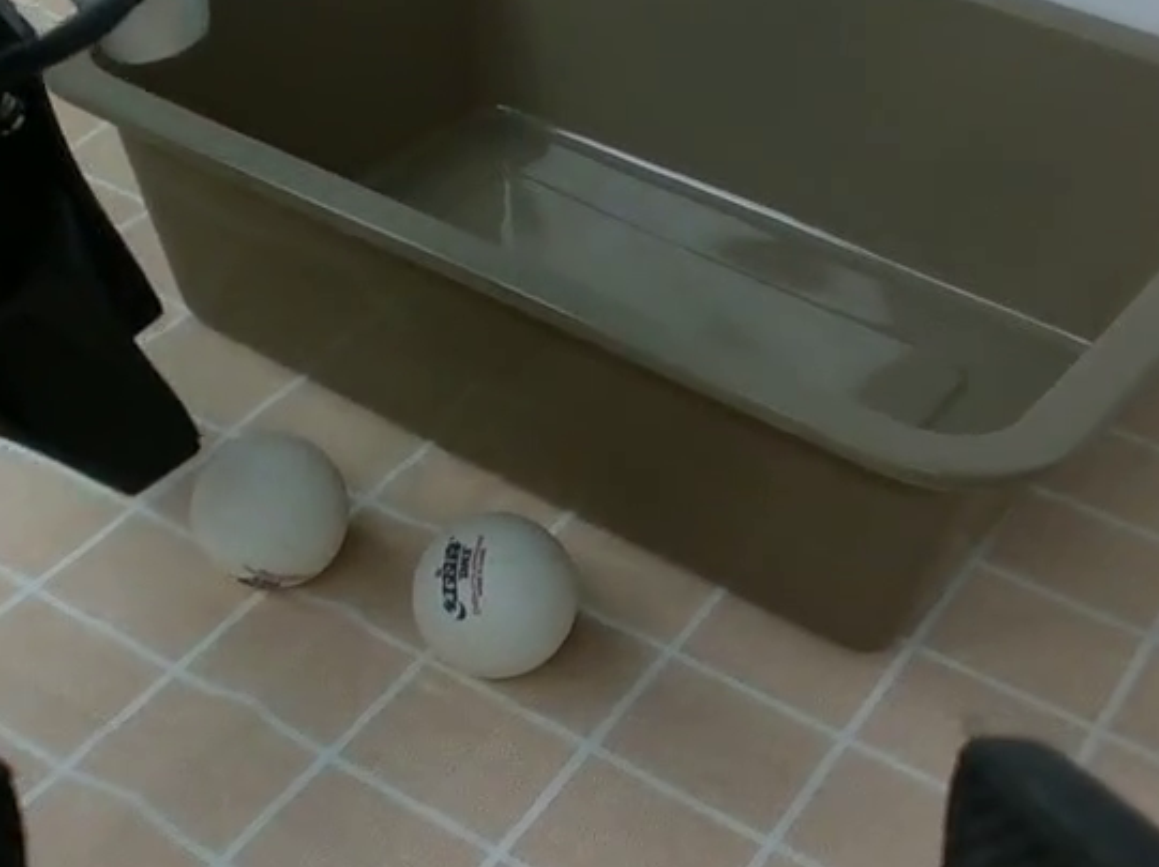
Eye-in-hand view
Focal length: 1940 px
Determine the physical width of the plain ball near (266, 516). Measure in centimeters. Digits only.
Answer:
3.9
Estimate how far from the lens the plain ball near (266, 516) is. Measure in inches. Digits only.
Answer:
18.9
